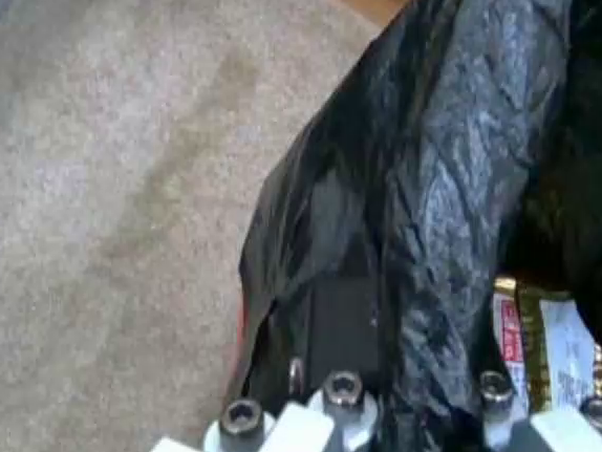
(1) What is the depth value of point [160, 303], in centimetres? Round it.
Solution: 45 centimetres
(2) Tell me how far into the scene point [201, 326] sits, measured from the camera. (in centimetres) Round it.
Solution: 45 centimetres
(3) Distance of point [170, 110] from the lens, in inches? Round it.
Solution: 22 inches
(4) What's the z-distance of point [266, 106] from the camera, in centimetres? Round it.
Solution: 62 centimetres
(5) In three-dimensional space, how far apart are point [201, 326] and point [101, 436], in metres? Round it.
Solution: 0.10 metres
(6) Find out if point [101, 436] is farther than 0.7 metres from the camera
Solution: nope
